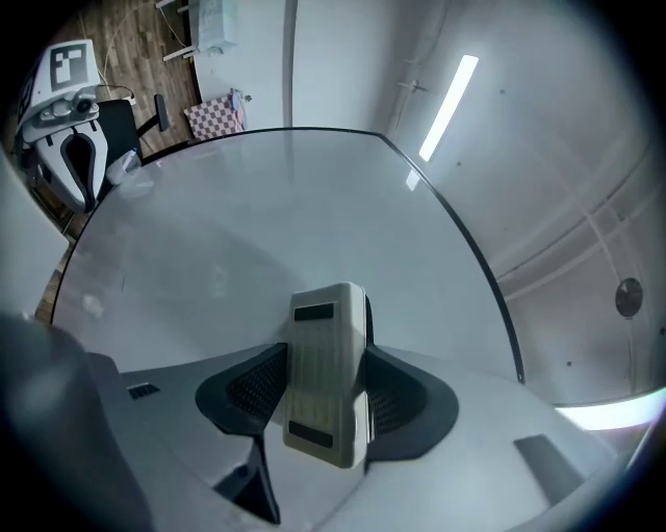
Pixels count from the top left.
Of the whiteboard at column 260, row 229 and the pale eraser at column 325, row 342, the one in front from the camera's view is the pale eraser.
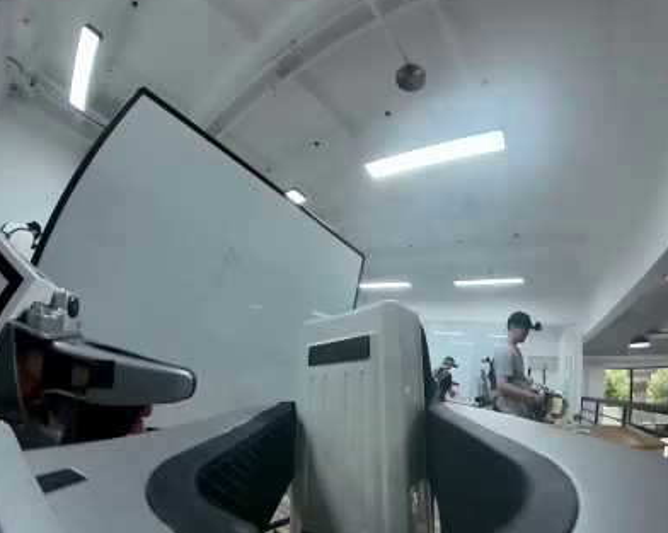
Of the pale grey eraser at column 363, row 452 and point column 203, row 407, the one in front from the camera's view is the pale grey eraser at column 363, row 452.
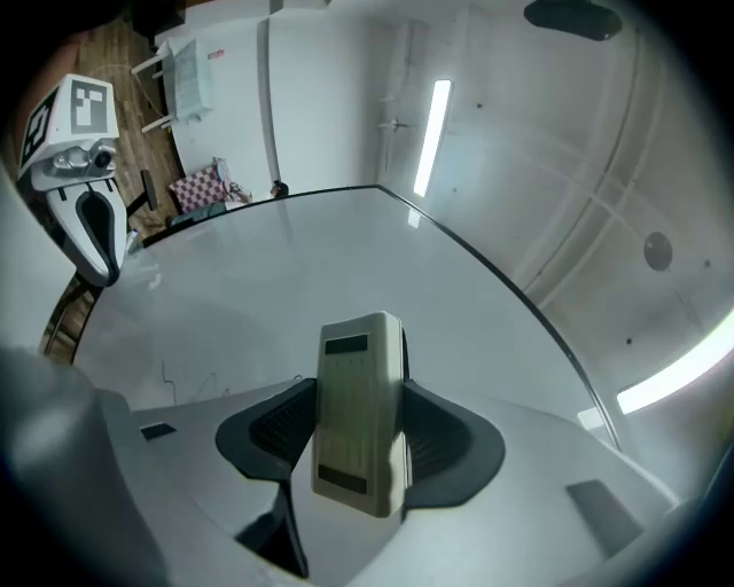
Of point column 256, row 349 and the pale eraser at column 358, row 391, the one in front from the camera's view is the pale eraser at column 358, row 391.
